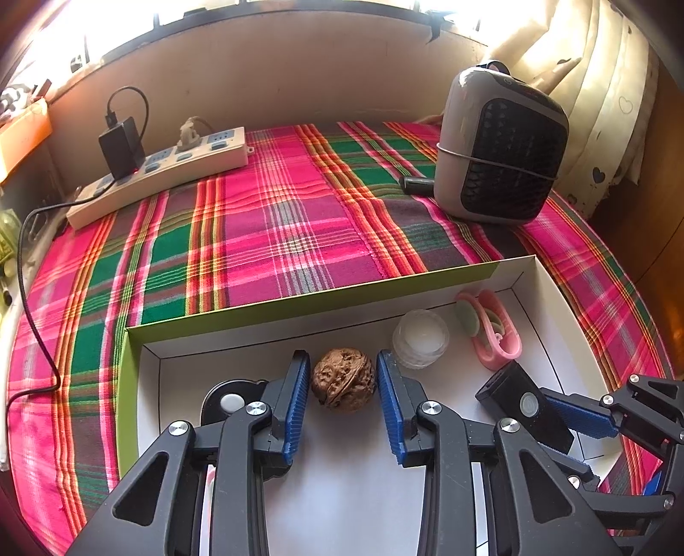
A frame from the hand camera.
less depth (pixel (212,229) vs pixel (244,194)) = pixel (212,229)
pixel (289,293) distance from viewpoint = 15.3 centimeters
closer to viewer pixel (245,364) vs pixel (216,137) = pixel (245,364)
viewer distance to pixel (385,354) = 11.2 centimeters
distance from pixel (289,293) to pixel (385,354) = 7.0 centimeters
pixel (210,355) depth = 12.6 centimeters
